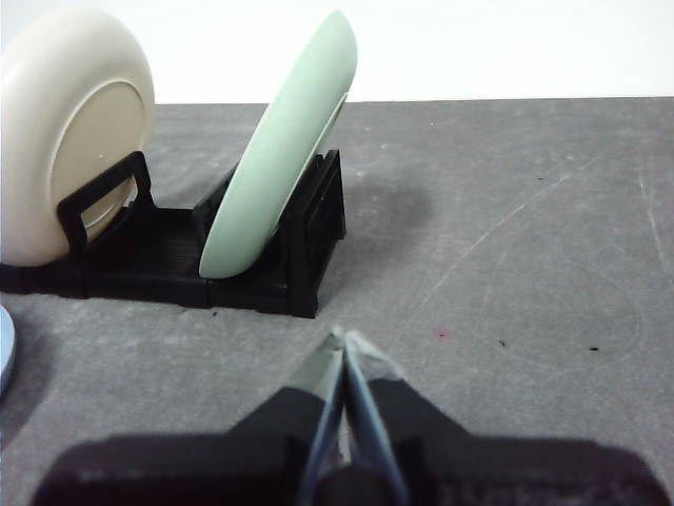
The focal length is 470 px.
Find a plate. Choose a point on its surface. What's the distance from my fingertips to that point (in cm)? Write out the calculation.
Where the fingertips would meet: pixel (345, 343), depth: about 13.4 cm
Plate: pixel (298, 120), depth: about 24.8 cm
Forward = object depth - fingertip depth = 24.8 - 13.4 = 11.4 cm
Right of the fingertips: about -2.4 cm
Down from the fingertips: about -9.4 cm
Straight-line distance = sqrt(forward^2 + right^2 + down^2) = sqrt(11.4^2 + (-2.4)^2 + (-9.4)^2) = 15.0 cm
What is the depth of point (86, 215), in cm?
37.2
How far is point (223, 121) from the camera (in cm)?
72.2
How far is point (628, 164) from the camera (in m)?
0.50
